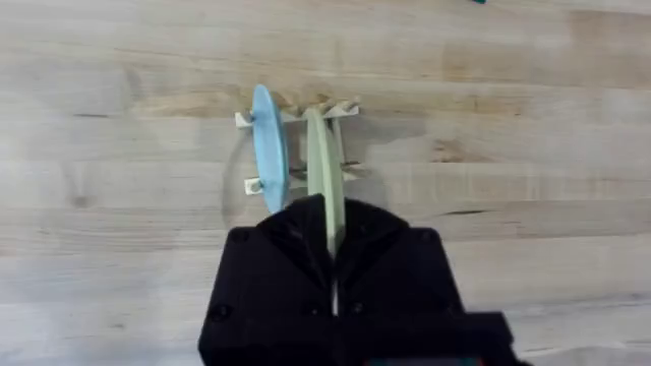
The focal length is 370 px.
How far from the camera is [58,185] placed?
0.360 metres

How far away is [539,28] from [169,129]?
0.431m

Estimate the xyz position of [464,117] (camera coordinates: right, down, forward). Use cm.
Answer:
(15.4, -6.9, 42.5)

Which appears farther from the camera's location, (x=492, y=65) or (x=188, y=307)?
(x=492, y=65)

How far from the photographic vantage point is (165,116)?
373 millimetres

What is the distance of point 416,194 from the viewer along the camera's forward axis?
42.1 centimetres

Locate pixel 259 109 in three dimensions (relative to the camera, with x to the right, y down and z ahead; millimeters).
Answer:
(-61, -60, 327)

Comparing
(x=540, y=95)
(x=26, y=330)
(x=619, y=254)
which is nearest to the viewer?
(x=26, y=330)

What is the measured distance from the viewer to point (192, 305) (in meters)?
0.386

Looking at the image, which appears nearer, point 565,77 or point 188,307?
point 188,307

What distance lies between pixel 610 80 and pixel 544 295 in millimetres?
275

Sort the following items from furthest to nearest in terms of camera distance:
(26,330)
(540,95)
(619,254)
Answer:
(619,254), (540,95), (26,330)

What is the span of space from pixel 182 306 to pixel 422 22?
0.399 meters

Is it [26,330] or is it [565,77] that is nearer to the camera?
[26,330]

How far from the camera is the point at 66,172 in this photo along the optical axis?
361 mm

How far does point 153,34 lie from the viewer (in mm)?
367

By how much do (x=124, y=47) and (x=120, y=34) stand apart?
0.043 ft

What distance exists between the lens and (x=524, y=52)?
17.07 inches

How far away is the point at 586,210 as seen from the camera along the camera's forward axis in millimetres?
458

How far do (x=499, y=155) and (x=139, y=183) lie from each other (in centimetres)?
39.5

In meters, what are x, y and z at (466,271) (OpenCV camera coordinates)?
(0.160, 0.111, 0.435)

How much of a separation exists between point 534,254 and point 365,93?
28.2cm

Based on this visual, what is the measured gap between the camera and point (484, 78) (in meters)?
0.426
